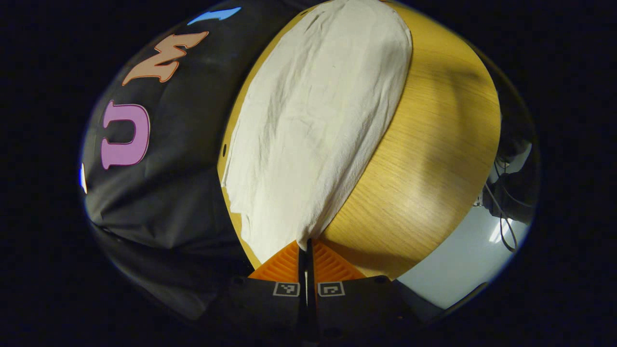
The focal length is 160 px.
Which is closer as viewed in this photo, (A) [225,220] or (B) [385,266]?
(B) [385,266]

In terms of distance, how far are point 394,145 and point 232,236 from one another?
820 mm

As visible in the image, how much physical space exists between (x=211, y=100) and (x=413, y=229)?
0.693 meters

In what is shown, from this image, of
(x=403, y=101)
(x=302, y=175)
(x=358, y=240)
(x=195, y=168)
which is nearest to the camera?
(x=403, y=101)

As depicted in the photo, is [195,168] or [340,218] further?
[195,168]

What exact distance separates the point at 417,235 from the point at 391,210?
0.029 meters

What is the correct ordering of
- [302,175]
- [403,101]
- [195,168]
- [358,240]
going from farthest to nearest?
[195,168]
[302,175]
[358,240]
[403,101]

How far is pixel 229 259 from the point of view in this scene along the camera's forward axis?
0.572 meters

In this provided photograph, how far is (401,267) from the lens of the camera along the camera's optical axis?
7.6cm

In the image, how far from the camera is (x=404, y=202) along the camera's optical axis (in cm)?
8.5

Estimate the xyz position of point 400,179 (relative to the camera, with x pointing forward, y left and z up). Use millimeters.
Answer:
(89, -60, -2)

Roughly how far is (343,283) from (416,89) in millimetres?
147

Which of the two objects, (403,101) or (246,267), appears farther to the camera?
(246,267)

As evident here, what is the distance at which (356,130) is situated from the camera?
10.3 cm

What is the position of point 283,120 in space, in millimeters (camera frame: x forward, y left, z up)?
(183, 32, 81)

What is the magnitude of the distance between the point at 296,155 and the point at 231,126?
45.9 cm

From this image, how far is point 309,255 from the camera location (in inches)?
4.04

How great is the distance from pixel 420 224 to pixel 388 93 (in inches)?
4.09

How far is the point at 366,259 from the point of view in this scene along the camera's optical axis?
10.0cm

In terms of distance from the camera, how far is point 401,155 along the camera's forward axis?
0.290 feet

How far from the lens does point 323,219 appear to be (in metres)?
0.128

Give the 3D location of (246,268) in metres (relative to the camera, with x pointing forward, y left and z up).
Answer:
(0.558, 0.291, -0.489)
